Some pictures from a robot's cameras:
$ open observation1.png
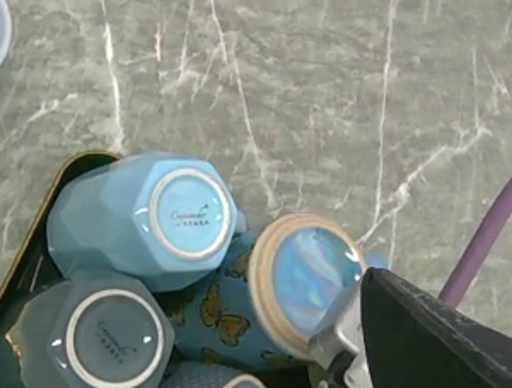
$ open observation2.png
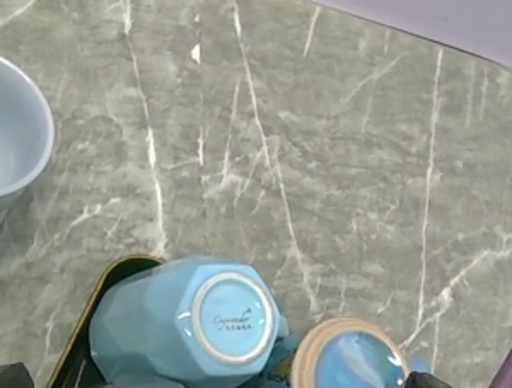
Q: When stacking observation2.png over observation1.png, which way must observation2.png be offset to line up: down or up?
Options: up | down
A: up
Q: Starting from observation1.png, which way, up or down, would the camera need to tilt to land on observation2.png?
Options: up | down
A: up
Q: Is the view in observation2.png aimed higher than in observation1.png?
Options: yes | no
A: yes
